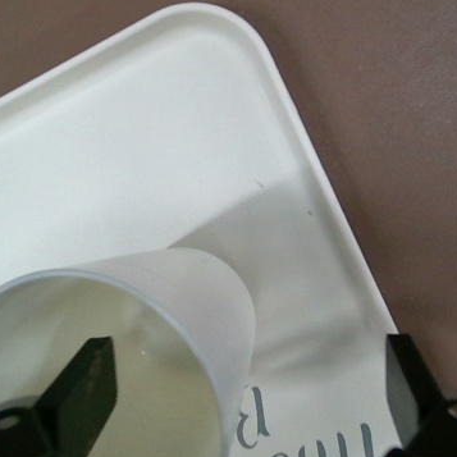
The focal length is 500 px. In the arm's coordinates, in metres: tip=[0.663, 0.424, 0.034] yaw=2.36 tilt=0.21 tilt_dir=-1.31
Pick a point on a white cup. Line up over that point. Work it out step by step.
White cup: at (174, 307)
Going straight down, the gripper lands at: (249, 346)
Error right in the picture ≈ -0.011 m
Error up in the picture ≈ 0.024 m
Picture right, in the arm's axes = (cos(yaw), sin(yaw)) = (cos(2.36), sin(2.36)) = (-0.710, 0.704)
Picture up, in the arm's axes = (-sin(yaw), cos(yaw)) = (-0.704, -0.710)
Move = error right × picture right + error up × picture up = -0.011 × (-0.710, 0.704) + 0.024 × (-0.704, -0.710) = (-0.009, -0.025) m
Target = tip + move = (0.663, 0.424) + (-0.009, -0.025) = (0.654, 0.399) m
Distance to move = √((-0.009)² + (-0.025)²) = 0.027 m
Lined up before the move (within 0.02 m)? 0.027 ≥ 0.02, so no
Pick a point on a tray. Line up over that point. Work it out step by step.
Tray: at (164, 138)
Going straight down, the gripper lands at: (249, 346)
Error right in the picture ≈ -0.043 m
Error up in the picture ≈ 0.072 m
Picture right, in the arm's axes = (cos(yaw), sin(yaw)) = (cos(2.36), sin(2.36)) = (-0.710, 0.704)
Picture up, in the arm's axes = (-sin(yaw), cos(yaw)) = (-0.704, -0.710)
Move = error right × picture right + error up × picture up = -0.043 × (-0.710, 0.704) + 0.072 × (-0.704, -0.710) = (-0.020, -0.081) m
Target = tip + move = (0.663, 0.424) + (-0.020, -0.081) = (0.643, 0.343) m
Distance to move = √((-0.020)² + (-0.081)²) = 0.083 m
Lined up before the move (within 0.02 m)? 0.083 ≥ 0.02, so no
